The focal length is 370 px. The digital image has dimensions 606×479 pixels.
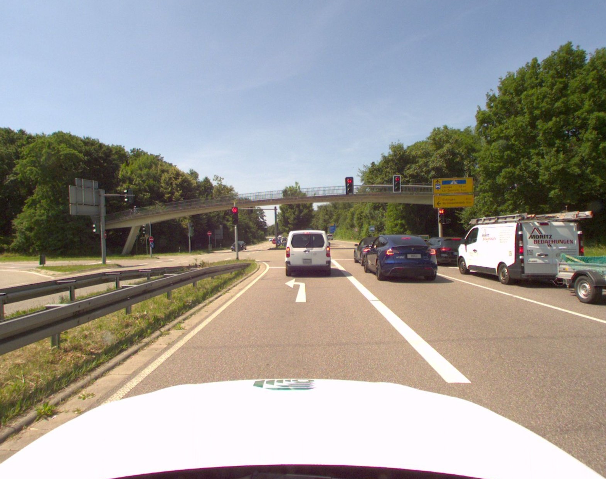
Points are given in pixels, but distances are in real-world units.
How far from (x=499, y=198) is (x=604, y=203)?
710 centimetres

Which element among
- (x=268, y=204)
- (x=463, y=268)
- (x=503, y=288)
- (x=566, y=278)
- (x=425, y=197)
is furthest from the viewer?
(x=268, y=204)

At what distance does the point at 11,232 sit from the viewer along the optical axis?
2305 inches

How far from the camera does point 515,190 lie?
34348mm

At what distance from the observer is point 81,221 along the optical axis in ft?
170

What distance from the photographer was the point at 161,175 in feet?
223

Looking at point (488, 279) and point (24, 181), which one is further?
point (24, 181)

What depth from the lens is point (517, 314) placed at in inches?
292

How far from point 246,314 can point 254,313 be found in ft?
0.59

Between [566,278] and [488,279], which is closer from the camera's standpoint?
[566,278]

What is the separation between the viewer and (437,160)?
44.4 m

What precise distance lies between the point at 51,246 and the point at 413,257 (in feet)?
182

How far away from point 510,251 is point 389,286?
12.2 ft

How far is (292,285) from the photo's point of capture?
12021 millimetres

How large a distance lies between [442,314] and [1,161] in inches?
2878

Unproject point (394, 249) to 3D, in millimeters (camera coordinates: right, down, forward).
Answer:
(2924, 324, 12467)

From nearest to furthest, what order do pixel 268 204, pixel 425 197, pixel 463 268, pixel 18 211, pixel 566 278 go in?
pixel 566 278
pixel 463 268
pixel 425 197
pixel 268 204
pixel 18 211

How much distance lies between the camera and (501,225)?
12.3 metres

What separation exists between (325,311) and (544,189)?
2707cm

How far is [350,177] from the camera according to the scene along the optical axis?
3029 centimetres

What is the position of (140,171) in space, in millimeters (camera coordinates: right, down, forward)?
(-30514, -12589, 67808)

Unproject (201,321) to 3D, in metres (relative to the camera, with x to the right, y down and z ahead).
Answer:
(-1.90, 1.49, 6.79)

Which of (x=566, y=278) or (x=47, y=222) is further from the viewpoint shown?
(x=47, y=222)
